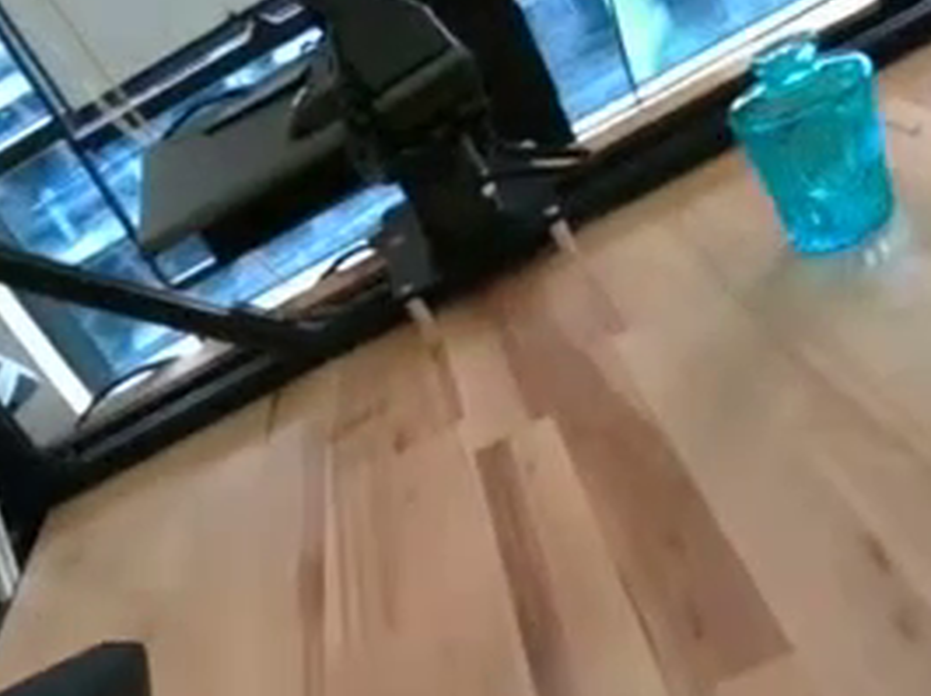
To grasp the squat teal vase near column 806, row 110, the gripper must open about 6.0 cm.
